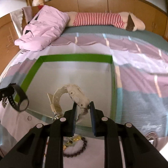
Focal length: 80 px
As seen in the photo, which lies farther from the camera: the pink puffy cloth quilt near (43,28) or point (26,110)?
The pink puffy cloth quilt near (43,28)
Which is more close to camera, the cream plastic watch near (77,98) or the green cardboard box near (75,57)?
The cream plastic watch
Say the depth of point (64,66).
0.310 metres
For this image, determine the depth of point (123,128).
0.064 metres
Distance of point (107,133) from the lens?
0.057 metres
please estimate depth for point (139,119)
0.175 metres
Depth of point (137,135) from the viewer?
0.049 metres
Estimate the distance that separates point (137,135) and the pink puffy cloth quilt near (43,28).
0.704 metres
